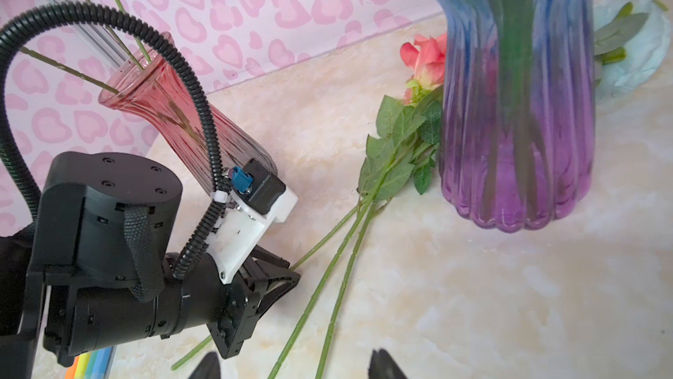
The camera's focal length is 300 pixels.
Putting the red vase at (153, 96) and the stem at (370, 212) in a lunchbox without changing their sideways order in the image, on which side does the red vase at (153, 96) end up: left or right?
left

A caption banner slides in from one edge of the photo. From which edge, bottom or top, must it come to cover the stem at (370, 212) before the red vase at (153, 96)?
bottom

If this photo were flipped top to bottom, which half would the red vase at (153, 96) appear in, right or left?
left

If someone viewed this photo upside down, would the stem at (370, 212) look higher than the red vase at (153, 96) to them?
yes

